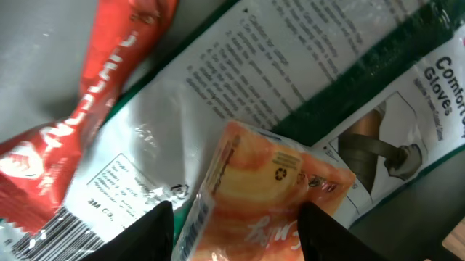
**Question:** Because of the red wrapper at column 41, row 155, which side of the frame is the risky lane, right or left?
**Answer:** left

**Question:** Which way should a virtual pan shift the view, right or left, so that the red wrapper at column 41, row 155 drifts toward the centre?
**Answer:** left

